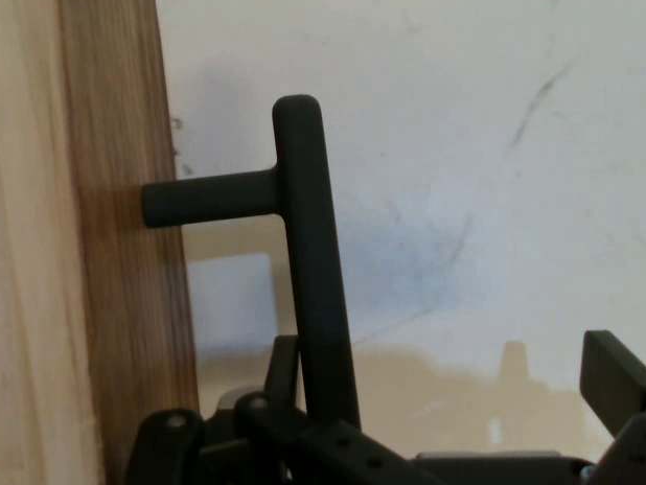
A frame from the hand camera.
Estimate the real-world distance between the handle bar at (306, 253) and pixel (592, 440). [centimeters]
Approximately 14.7 cm

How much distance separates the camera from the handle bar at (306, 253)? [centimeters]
Approximately 17.2 cm

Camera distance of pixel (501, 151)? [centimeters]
Approximately 25.4 cm

